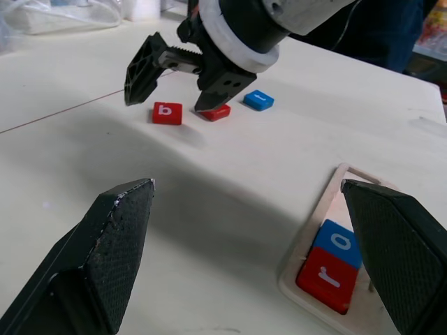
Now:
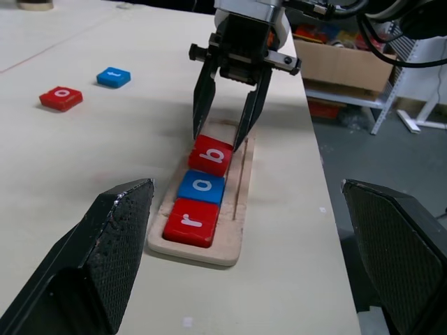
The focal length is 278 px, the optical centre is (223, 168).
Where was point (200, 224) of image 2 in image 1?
[338, 285]
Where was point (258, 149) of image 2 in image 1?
hidden
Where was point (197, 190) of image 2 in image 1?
[335, 245]
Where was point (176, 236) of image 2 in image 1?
[310, 288]
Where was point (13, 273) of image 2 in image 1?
[158, 265]
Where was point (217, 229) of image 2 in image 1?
[353, 297]
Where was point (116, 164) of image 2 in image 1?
[254, 187]
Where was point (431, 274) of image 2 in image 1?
on the gripper
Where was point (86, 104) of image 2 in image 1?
[230, 119]
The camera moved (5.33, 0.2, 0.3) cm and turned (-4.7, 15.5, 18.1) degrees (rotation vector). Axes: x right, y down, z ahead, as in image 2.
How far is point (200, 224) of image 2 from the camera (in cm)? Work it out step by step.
In image 1: (338, 285)
Lens distortion: small
With the camera's turn undone = (338, 285) rotated by (4.7, -15.5, -18.1) degrees = (280, 225)
Parallax in x = 280 - 200 = 80 px
Pixels from centre = 280 - 223 = 57 px
Depth = (focal length · move right - pixels from centre · move ahead) / parallax = (278 · 5.33 - 57 · 0.3) / 80 = (1481.74 - 17.1) / 80 = 1464.64 / 80 = 18.3 cm
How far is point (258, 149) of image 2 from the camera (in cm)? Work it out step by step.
In image 1: hidden, so can't triangulate
Depth ≈ 27.0 cm
